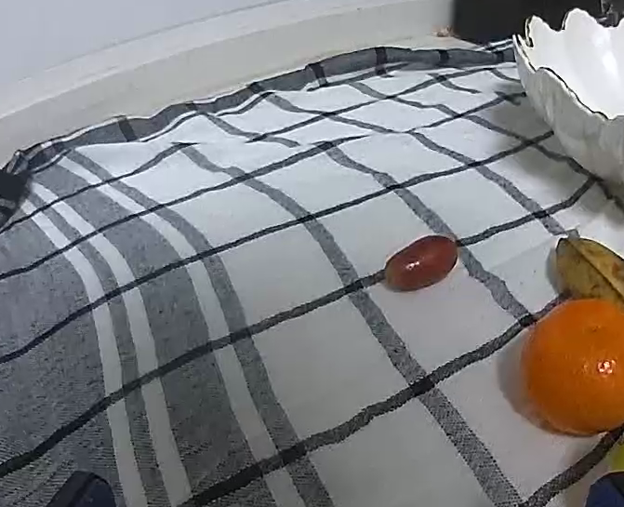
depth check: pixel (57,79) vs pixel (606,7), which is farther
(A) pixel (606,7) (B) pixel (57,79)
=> A
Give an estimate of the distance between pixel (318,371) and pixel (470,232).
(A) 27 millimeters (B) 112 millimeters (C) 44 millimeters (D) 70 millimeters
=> B
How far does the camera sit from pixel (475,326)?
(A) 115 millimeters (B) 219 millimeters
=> B
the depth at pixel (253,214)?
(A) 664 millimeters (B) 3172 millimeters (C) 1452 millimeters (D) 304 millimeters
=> D
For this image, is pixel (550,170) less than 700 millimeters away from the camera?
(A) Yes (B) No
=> A
